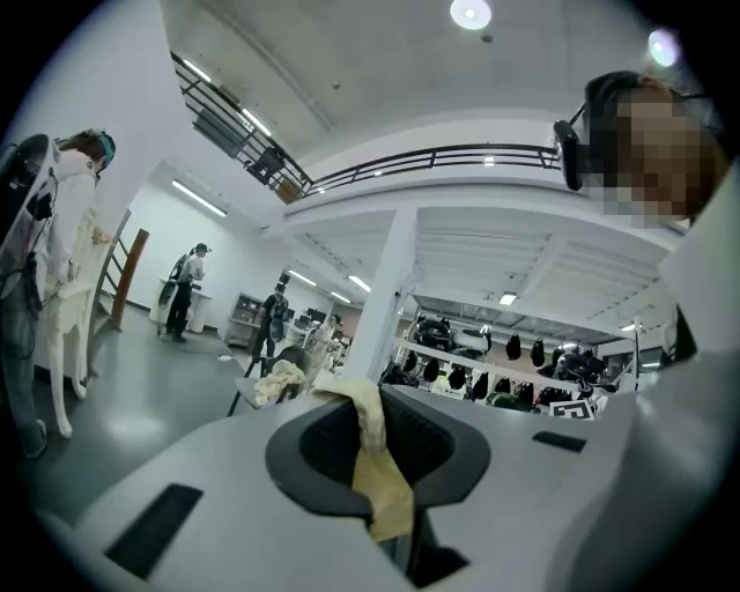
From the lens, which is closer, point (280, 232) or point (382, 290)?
point (382, 290)

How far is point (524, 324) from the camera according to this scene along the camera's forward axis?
48.78 inches

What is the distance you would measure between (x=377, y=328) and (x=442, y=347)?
1.709ft

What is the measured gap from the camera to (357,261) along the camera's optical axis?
4.047m

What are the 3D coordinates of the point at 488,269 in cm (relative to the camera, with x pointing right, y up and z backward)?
(191.2, 44.2, -247.9)

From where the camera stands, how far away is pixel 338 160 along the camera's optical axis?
3.734 m

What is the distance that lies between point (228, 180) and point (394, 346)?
3.563m

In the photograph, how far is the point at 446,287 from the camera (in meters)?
3.637

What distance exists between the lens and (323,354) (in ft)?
9.826

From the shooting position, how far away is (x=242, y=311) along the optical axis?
140.32 inches

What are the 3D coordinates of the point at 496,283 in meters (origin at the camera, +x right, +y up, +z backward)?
(2.276, 0.243, -2.728)

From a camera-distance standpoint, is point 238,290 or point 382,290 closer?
point 382,290

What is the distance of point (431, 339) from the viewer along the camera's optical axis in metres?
1.242

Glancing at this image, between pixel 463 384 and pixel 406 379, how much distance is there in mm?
759

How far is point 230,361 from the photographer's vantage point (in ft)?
7.256

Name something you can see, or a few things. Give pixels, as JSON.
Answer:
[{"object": "cloth", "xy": [377, 475]}]

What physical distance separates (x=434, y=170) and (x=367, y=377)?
6.605ft
